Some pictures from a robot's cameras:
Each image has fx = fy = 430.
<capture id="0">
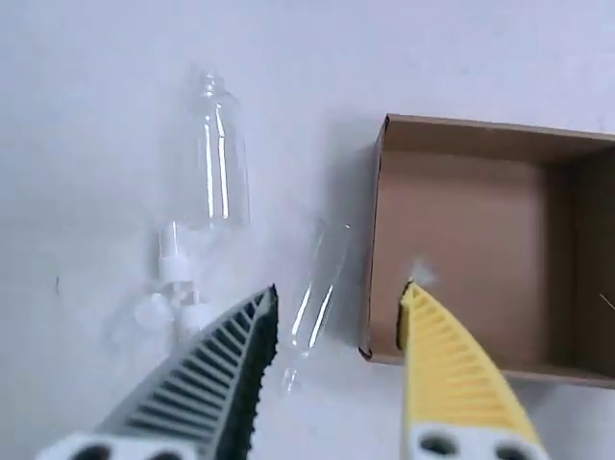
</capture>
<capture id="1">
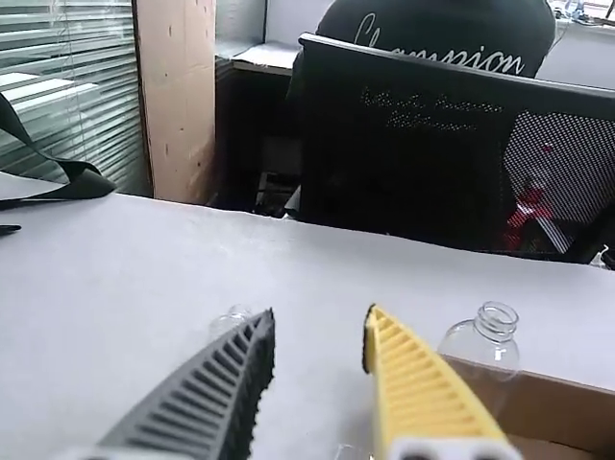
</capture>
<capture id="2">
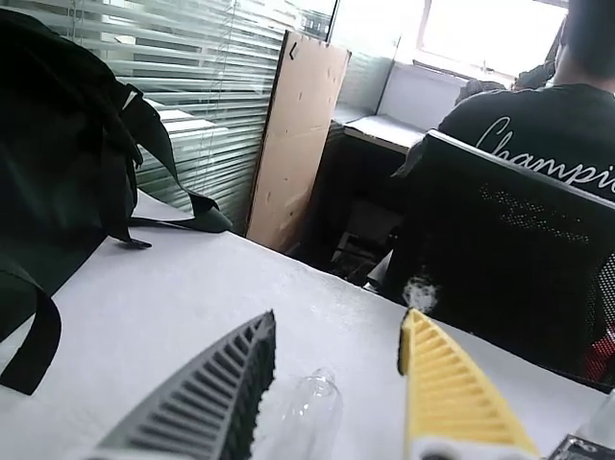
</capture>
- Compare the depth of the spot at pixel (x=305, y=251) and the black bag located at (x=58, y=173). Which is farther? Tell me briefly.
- The spot at pixel (x=305, y=251), by depth.
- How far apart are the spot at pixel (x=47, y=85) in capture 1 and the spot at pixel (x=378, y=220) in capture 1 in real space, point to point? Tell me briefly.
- approx 57.1cm
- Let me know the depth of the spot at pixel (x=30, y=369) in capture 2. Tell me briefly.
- Depth: 29.9cm.
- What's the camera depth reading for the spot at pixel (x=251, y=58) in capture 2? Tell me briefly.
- 88.9cm, roughly.
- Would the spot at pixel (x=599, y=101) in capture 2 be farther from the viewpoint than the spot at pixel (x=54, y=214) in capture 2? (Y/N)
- Y
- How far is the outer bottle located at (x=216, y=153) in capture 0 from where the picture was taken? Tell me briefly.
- Estimated at 32.3cm.
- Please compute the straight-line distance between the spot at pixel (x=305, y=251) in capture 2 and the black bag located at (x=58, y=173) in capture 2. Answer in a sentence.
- That's roughly 130.4cm.
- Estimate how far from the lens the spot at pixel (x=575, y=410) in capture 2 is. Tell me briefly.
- Approximately 42.4cm.
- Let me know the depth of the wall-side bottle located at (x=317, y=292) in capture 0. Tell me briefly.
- 30.7cm or so.
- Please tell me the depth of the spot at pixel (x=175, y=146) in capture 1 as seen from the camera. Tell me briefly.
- About 111.2cm.
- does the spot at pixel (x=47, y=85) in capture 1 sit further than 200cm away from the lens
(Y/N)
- N
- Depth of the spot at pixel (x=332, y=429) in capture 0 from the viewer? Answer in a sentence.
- The spot at pixel (x=332, y=429) in capture 0 sits about 28.9cm away.
